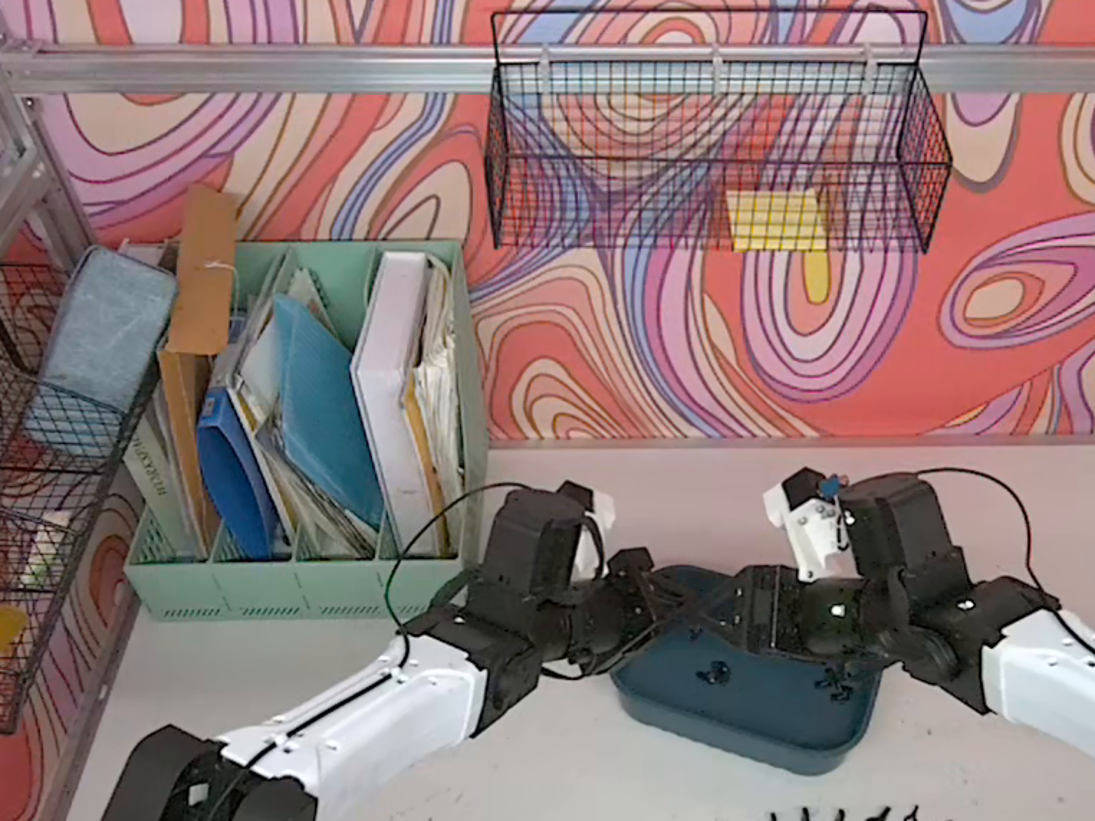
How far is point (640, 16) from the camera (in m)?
0.910
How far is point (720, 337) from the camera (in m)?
1.159
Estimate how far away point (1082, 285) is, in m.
1.119
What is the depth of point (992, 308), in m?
1.136
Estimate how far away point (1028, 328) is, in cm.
116.0
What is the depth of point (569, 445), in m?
1.267
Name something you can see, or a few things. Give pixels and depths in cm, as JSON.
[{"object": "brown cardboard folder", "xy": [206, 317], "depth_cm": 87.4}, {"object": "grey blue sponge pad", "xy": [111, 321], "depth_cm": 82.4}, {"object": "yellow sticky note pad", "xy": [796, 229], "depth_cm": 84.4}, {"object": "green plastic file organizer", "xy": [324, 469], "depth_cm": 96.9}, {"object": "blue folder", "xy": [322, 422], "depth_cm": 96.0}]
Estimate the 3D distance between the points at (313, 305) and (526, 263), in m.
0.218
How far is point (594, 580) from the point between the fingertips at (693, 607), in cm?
10.4
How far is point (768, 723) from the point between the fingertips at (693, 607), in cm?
15.0
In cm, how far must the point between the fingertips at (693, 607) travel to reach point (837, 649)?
15.2
